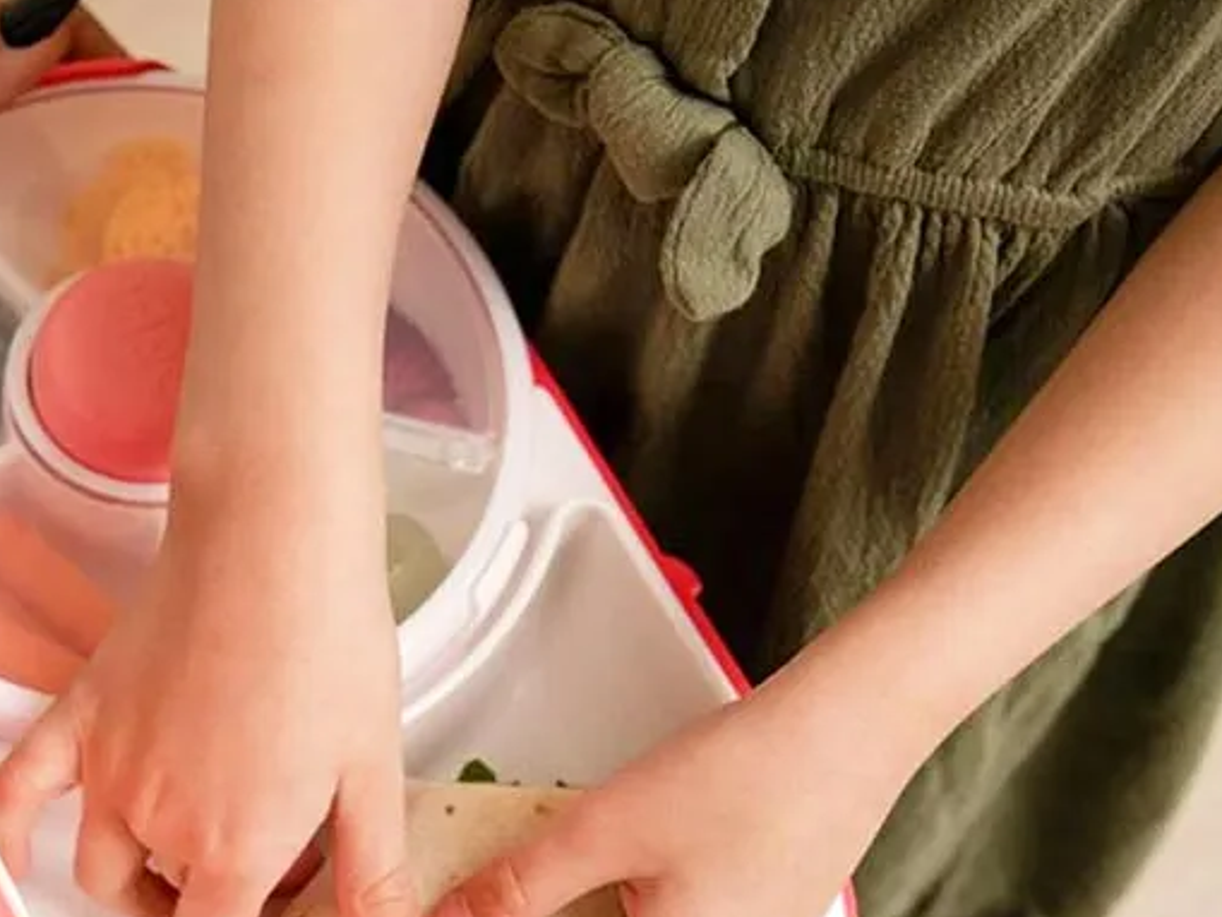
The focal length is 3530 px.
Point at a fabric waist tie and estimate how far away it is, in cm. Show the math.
Position in the image: (656, 150)
Edge pixels: (531, 8), (762, 267)
Apparent size = √((762 - 531)² + (267 - 8)²) = 347 px
Physical size ≈ 6.8 cm
Distance from the camera = focal length × physical size / apparent size = 3530 × 6.8 / 347 = 69.2 cm
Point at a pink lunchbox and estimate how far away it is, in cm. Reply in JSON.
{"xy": [3, 584], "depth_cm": 75.0}
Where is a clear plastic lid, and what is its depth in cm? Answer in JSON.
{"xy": [61, 387], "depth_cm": 74.8}
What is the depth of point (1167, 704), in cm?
80.1
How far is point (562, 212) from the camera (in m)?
0.762
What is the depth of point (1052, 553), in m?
0.656
